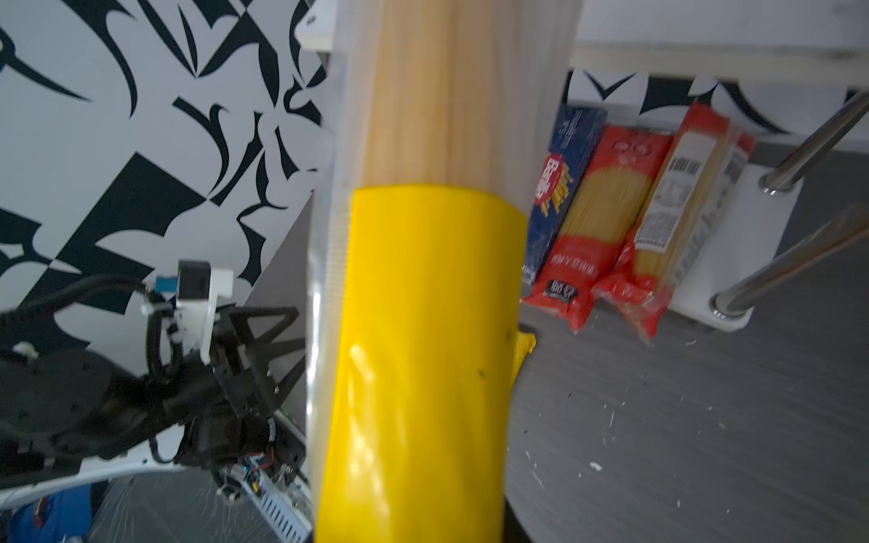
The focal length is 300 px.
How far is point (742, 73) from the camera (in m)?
0.151
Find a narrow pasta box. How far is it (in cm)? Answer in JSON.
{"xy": [577, 132], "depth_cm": 43.6}
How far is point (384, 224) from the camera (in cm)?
6.2
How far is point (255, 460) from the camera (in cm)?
52.9
